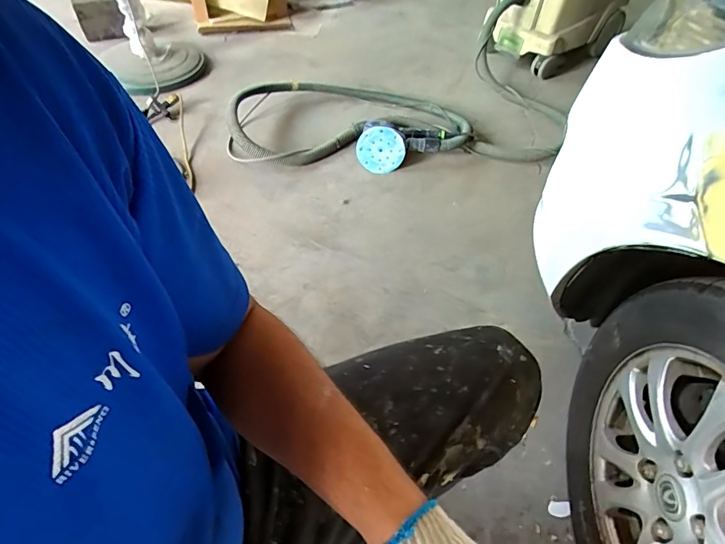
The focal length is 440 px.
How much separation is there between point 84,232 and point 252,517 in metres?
0.32

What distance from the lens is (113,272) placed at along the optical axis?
0.685 feet

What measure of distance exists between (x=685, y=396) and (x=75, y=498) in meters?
0.68

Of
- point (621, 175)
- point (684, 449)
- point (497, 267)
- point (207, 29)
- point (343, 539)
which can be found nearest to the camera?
point (343, 539)

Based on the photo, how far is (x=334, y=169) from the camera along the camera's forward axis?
1.39 metres

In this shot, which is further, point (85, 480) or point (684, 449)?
point (684, 449)

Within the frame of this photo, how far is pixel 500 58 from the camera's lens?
5.799 feet

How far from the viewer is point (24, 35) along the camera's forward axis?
0.18 meters

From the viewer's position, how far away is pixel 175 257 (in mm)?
260

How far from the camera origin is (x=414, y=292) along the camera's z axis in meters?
1.10

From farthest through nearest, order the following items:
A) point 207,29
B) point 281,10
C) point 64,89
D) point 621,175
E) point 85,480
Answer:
point 281,10, point 207,29, point 621,175, point 85,480, point 64,89

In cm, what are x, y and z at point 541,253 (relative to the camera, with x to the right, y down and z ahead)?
(41.4, -4.3, 102.3)

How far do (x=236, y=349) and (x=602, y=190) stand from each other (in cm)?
76.7

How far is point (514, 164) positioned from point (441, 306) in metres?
0.65

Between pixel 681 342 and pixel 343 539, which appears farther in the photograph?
pixel 681 342

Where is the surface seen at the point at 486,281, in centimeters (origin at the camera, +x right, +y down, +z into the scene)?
(31.9, 2.5, 113.7)

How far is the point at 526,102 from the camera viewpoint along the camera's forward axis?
1.61 meters

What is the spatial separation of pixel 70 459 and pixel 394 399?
1.079 feet

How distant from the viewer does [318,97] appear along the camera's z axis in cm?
159.2

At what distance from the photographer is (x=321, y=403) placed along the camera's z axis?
0.996 feet

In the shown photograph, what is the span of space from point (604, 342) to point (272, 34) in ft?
5.63

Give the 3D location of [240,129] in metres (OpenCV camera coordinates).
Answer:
(-0.371, -0.433, 1.340)

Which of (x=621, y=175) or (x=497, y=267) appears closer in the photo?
(x=621, y=175)
